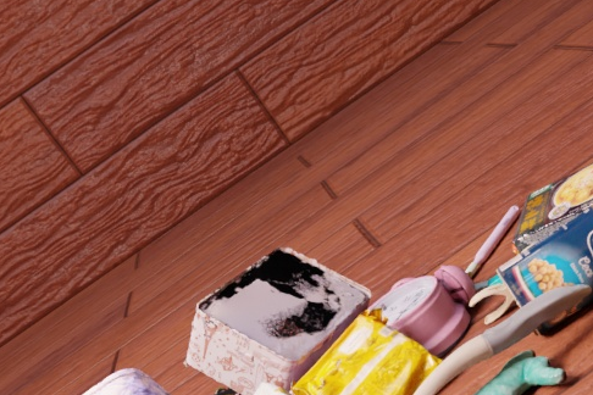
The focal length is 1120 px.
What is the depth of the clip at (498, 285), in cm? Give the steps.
Edges: (469, 307), (521, 256)
True size across the view ≈ 7.3 cm
Apparent size = √((521 - 469)² + (307 - 256)²) = 73 px
Depth = focal length · true size / apparent size = 1120 · 7.3 / 73 = 112.0 cm
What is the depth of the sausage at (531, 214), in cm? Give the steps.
Edges: (545, 185), (524, 249)
True size across the view ≈ 7.8 cm
Apparent size = √((545 - 524)² + (249 - 185)²) = 67 px
Depth = focal length · true size / apparent size = 1120 · 7.8 / 67 = 130.4 cm
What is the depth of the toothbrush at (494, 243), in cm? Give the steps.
Edges: (518, 206), (468, 275)
True size across the view ≈ 10.1 cm
Apparent size = √((518 - 468)² + (275 - 206)²) = 85 px
Depth = focal length · true size / apparent size = 1120 · 10.1 / 85 = 133.1 cm
